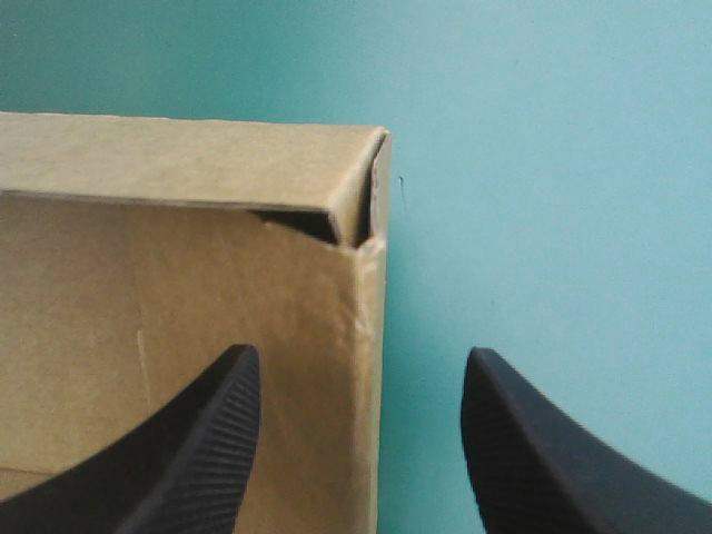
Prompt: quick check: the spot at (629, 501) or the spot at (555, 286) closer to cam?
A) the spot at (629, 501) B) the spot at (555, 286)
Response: A

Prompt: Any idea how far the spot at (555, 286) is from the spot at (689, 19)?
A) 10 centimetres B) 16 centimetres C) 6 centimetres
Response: B

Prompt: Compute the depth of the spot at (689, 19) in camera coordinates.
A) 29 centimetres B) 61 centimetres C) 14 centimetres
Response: A

